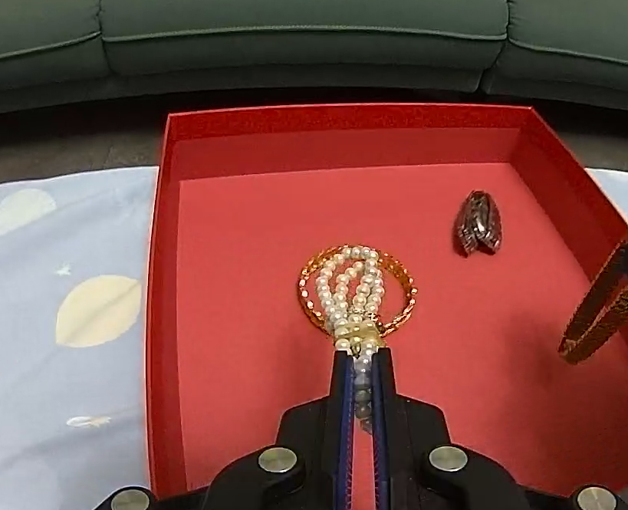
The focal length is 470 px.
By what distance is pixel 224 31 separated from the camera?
0.680 meters

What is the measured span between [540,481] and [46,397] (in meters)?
0.226

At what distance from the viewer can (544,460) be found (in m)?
0.180

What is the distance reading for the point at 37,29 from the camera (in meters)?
0.639

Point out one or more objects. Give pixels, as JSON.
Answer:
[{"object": "pearl bracelet", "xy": [348, 288]}]

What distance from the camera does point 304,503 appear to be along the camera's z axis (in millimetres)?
74

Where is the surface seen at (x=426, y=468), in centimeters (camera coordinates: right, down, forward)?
(1.9, 3.7, 7.5)

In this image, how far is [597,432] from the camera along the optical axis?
18.8cm

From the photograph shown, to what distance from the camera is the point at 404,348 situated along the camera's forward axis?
0.220 metres

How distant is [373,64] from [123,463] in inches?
29.79

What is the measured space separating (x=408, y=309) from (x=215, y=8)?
635mm

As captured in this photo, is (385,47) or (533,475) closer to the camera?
(533,475)

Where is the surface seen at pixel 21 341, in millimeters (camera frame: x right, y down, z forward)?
(-152, 44, 209)

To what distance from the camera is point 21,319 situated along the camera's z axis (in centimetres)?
21.8

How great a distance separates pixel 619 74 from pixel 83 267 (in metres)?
0.970

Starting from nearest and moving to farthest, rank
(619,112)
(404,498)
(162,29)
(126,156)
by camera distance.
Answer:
(404,498), (162,29), (126,156), (619,112)

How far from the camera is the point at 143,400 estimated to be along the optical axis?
0.194 meters

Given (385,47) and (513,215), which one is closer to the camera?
(513,215)
